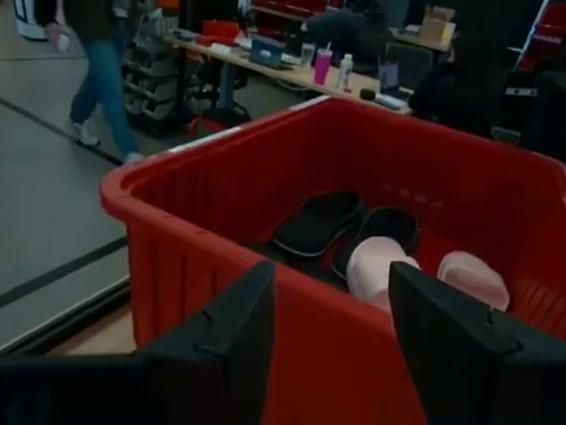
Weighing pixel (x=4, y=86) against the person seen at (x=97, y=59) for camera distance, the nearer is the person seen at (x=97, y=59).
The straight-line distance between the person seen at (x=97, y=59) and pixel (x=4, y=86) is 1.6 metres.
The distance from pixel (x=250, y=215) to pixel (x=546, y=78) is 0.5 metres.
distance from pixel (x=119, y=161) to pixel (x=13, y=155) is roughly 0.6 metres
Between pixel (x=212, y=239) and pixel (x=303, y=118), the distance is 0.4 metres.
